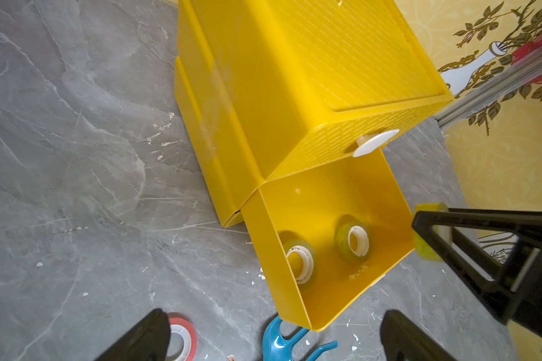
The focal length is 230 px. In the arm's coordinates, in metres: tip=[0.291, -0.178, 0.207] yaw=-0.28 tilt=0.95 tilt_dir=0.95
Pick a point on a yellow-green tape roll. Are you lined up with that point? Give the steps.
Yellow-green tape roll: pixel (295, 246)
Where the gripper would land if lowered vertically: (199, 307)
Offset right in the picture ≈ 0.081 m
Offset up in the picture ≈ 0.057 m
Picture right, in the arm's axes = (cos(yaw), sin(yaw)) = (cos(-0.28), sin(-0.28)) = (0.961, -0.276)
Picture up, in the arm's axes = (-sin(yaw), cos(yaw)) = (0.276, 0.961)
Move = offset right · picture right + offset up · picture up = 0.081 · (0.961, -0.276) + 0.057 · (0.276, 0.961) = (0.094, 0.032) m
Goal = tip + move = (0.291, -0.178) + (0.094, 0.032) = (0.385, -0.146) m
Distance to move = √(0.094² + 0.032²) = 0.099 m
Lined up (within 0.02 m)? 0.099 ≥ 0.02, so no
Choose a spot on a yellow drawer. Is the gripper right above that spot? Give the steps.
Yellow drawer: pixel (298, 205)
Where the gripper would land if lowered vertically: (199, 307)
Offset right in the picture ≈ 0.094 m
Offset up in the picture ≈ 0.107 m
Picture right, in the arm's axes = (cos(yaw), sin(yaw)) = (cos(-0.28), sin(-0.28)) = (0.961, -0.276)
Picture up, in the arm's axes = (-sin(yaw), cos(yaw)) = (0.276, 0.961)
Move = offset right · picture right + offset up · picture up = 0.094 · (0.961, -0.276) + 0.107 · (0.276, 0.961) = (0.120, 0.077) m
Goal = tip + move = (0.291, -0.178) + (0.120, 0.077) = (0.411, -0.101) m
Distance to move = √(0.120² + 0.077²) = 0.143 m
Lined up (within 0.02 m)? 0.143 ≥ 0.02, so no
